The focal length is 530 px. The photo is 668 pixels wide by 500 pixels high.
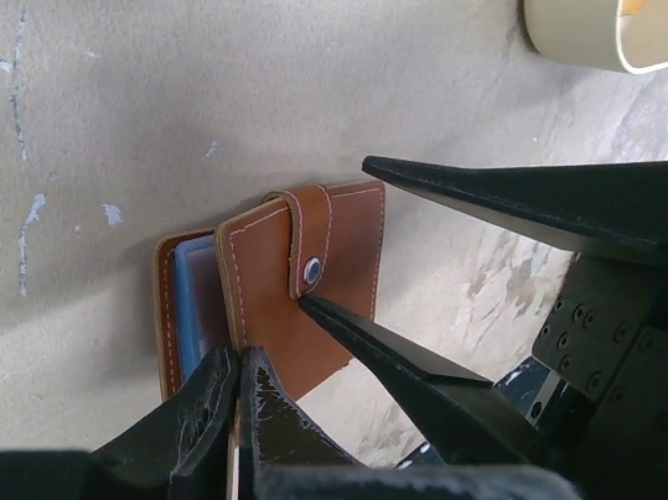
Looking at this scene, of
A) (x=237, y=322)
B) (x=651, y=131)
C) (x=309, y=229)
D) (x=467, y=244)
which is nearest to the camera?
(x=237, y=322)

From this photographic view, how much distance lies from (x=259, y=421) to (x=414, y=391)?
71 mm

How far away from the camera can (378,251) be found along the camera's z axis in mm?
223

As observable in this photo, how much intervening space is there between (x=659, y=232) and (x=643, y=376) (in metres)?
0.037

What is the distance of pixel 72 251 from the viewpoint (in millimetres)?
147

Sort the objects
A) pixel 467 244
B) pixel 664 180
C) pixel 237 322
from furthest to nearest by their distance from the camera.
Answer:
1. pixel 467 244
2. pixel 237 322
3. pixel 664 180

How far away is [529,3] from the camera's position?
233 mm

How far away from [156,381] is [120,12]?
0.396 feet

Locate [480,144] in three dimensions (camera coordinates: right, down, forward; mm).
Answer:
(67, -49, 260)

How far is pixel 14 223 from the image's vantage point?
0.133m

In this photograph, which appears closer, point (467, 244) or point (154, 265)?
point (154, 265)

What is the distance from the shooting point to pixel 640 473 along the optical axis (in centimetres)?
12.1

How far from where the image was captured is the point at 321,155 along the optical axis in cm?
19.7

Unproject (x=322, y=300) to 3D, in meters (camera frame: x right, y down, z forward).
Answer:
(-0.004, 0.017, 0.179)

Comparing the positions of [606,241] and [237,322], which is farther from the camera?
[237,322]

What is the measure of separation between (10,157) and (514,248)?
27.1 cm

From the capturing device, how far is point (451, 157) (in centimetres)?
25.0

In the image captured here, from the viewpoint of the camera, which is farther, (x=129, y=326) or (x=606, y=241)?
(x=129, y=326)

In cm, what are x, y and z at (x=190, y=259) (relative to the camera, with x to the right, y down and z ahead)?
(-4.3, 0.3, 15.4)

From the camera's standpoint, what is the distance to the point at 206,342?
16.1 centimetres

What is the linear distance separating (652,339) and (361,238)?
3.96 inches

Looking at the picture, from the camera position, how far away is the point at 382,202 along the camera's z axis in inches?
8.41
